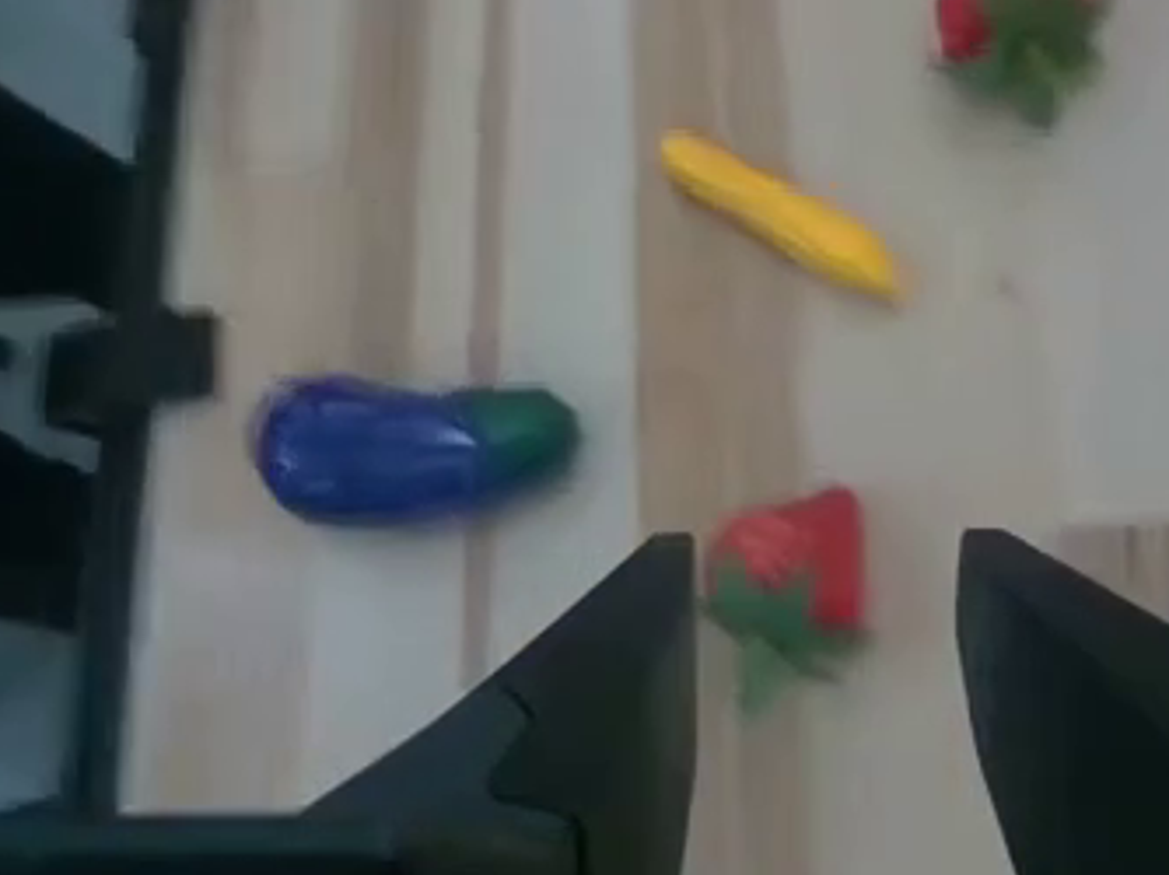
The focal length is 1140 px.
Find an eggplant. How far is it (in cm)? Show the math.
Location: (379, 456)
Edge pixels: (253, 449), (575, 449)
Size in the image = 575 - 253 = 322 px
True size ≈ 7.2 cm
Depth = focal length * true size / size in the image = 1140 * 7.2 / 322 = 25.5 cm
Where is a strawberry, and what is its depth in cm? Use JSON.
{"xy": [1023, 1], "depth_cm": 22.0}
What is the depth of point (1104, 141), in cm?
23.7
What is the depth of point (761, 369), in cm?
25.2
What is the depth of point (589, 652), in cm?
7.8
